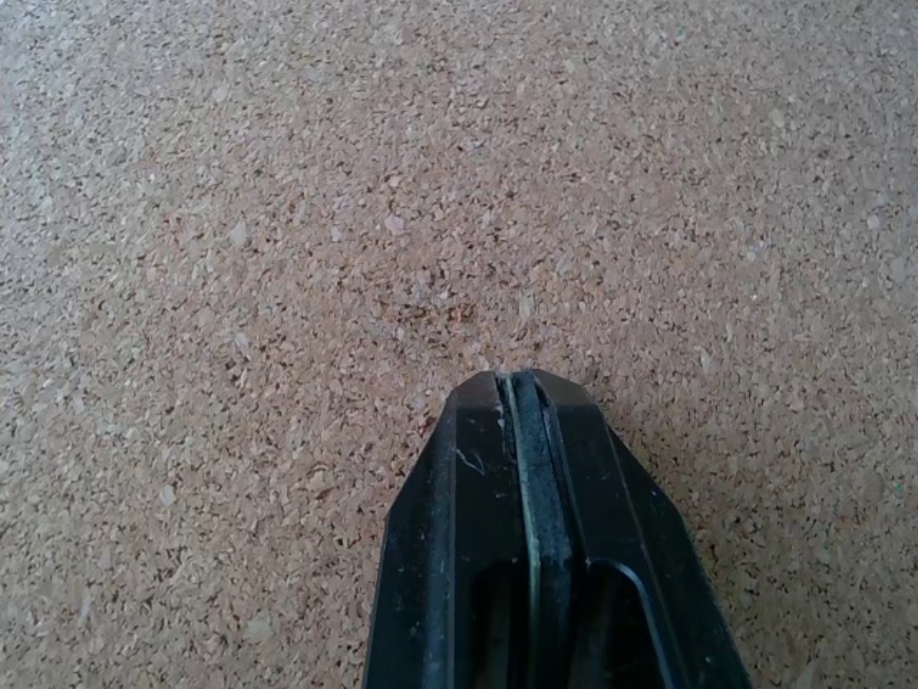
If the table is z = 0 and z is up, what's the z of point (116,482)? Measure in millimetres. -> 0 millimetres.
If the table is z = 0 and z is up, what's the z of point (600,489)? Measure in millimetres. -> 37 millimetres.
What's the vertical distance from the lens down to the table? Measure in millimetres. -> 104 millimetres.
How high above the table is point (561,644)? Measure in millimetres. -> 34 millimetres.
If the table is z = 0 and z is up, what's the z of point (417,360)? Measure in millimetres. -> 0 millimetres.
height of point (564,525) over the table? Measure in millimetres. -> 38 millimetres.
